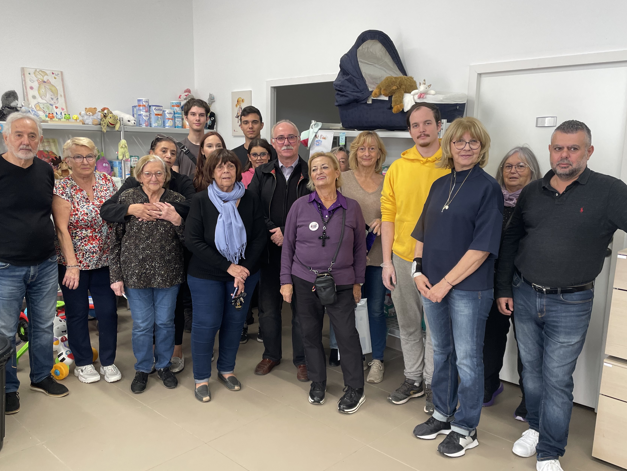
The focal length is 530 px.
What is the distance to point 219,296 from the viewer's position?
3.06m

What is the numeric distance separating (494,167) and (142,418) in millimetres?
2701

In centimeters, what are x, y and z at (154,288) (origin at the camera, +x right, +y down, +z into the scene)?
(-95, 32, 316)

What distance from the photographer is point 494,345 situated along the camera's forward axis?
3.02 meters

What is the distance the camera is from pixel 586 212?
7.48 ft

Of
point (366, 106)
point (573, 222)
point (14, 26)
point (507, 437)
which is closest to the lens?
point (573, 222)

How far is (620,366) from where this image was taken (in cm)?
255

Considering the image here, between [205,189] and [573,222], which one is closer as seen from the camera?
[573,222]

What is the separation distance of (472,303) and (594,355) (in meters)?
1.21

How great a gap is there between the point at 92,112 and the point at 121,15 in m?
1.10

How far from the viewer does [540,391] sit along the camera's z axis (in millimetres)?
2662

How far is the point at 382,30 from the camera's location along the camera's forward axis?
4077 millimetres

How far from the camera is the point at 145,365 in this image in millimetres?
3281

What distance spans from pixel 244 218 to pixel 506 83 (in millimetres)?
1915

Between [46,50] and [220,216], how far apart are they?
3.04 metres

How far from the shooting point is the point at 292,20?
4.72m

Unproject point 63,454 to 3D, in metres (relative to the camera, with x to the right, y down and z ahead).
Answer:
(-1.24, 1.08, 2.60)

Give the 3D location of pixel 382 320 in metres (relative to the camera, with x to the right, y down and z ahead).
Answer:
(0.45, 0.56, 3.48)

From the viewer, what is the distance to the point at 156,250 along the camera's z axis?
302 centimetres

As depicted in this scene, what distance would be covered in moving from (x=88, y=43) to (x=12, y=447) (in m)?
3.79

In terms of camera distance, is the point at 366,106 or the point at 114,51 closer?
the point at 366,106

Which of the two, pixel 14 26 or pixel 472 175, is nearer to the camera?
pixel 472 175

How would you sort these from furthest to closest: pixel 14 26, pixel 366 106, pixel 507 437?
1. pixel 14 26
2. pixel 366 106
3. pixel 507 437
